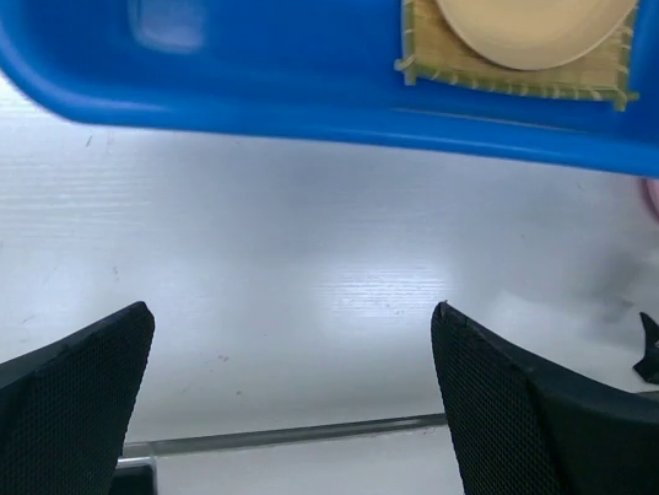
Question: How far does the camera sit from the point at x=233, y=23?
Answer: ~35.2 centimeters

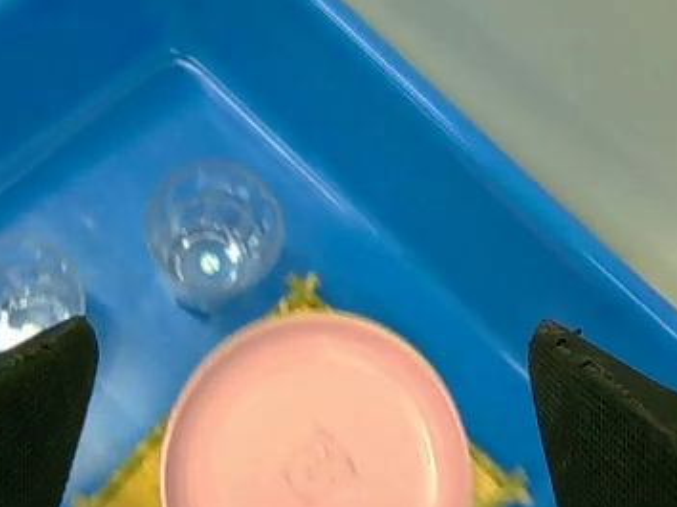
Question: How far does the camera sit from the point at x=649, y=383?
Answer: ~10.7 centimeters

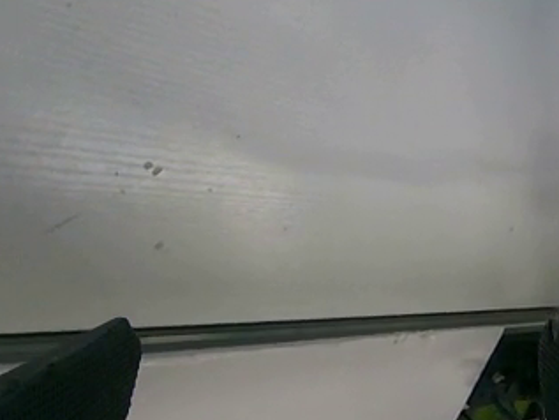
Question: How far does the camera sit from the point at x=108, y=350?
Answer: ~13.4 centimeters

